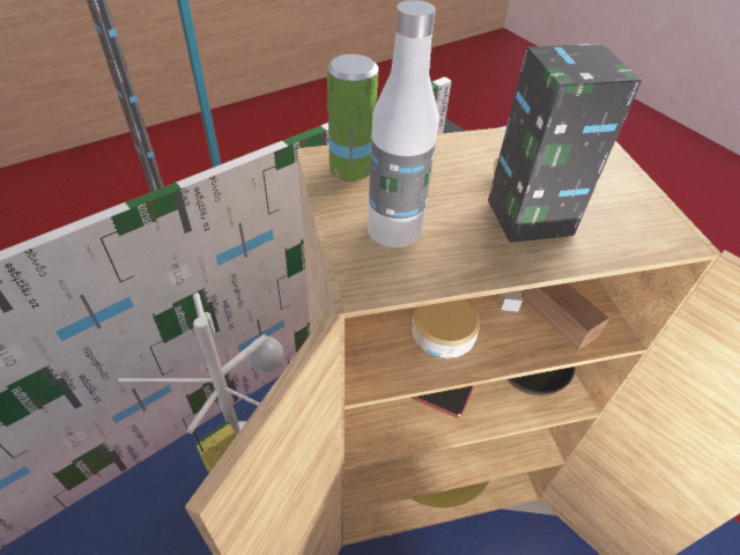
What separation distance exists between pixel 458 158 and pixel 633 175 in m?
0.217

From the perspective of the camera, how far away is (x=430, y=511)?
1.075 m

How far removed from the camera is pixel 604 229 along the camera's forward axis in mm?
601

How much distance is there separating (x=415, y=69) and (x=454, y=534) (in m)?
0.920

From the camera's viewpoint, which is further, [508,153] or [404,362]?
[404,362]

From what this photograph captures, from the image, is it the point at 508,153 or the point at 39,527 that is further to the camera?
the point at 39,527

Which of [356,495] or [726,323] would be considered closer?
[726,323]

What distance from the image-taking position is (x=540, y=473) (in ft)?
3.523

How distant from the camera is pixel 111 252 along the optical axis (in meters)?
0.883

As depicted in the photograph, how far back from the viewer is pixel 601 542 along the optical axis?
101.3 cm

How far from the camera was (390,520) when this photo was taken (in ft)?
3.476

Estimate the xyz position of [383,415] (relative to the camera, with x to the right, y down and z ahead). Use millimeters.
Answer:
(20, 212, 824)

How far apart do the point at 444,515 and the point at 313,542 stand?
38.5 cm

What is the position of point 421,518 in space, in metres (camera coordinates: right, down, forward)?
(0.102, 0.477, 1.065)

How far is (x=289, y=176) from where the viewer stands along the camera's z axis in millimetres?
1038

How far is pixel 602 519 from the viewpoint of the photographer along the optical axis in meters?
0.974

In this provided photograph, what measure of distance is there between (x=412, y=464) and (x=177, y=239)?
1.894ft
